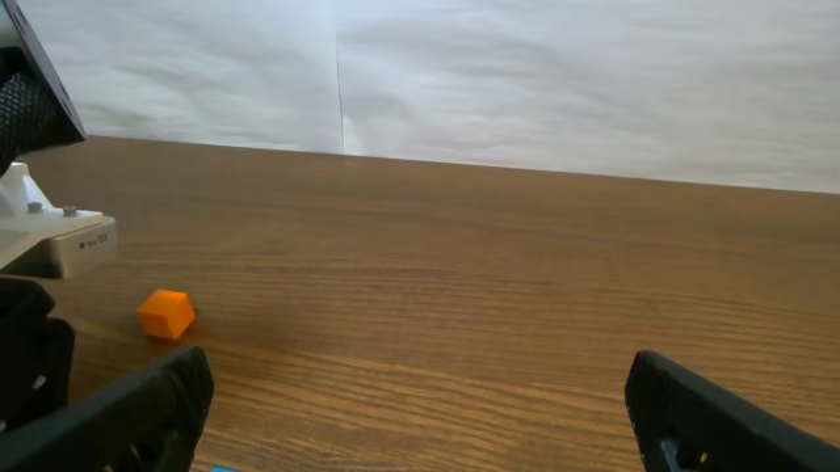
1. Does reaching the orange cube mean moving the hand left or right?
left
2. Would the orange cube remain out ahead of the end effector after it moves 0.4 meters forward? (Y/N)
N
